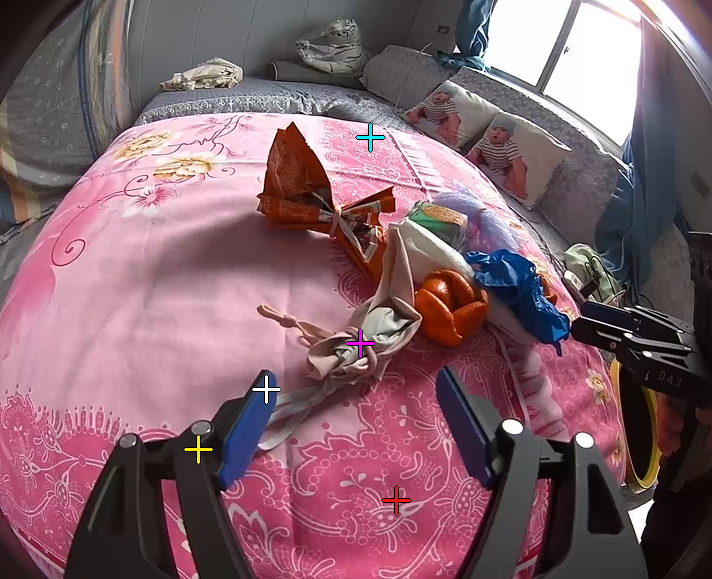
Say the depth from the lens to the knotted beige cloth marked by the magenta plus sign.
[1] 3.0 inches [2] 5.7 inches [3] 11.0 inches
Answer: [2]
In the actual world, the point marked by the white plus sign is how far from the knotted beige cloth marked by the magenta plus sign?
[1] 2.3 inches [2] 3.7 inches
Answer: [1]
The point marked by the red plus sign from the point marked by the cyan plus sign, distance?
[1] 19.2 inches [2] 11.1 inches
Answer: [1]
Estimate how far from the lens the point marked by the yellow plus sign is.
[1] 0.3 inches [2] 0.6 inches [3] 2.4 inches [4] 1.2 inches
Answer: [3]
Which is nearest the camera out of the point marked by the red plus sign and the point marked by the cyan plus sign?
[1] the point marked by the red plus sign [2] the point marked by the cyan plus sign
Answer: [1]
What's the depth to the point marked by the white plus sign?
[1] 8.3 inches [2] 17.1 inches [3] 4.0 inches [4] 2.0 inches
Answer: [3]
